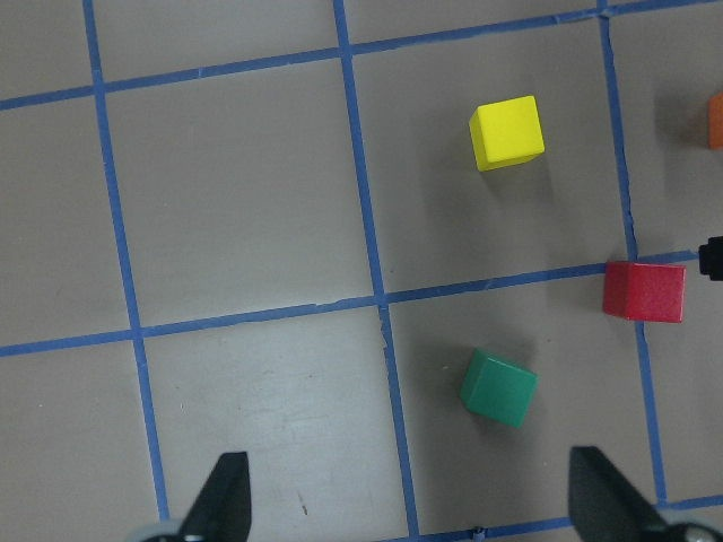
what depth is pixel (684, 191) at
I'd estimate 0.491 meters.
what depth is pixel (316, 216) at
I'd estimate 0.498 meters.
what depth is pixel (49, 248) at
I'd estimate 0.505 meters.
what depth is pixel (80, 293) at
I'd estimate 0.506 meters.
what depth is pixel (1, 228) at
I'd estimate 0.506 meters.
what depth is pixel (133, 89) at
I'd estimate 0.499 meters.
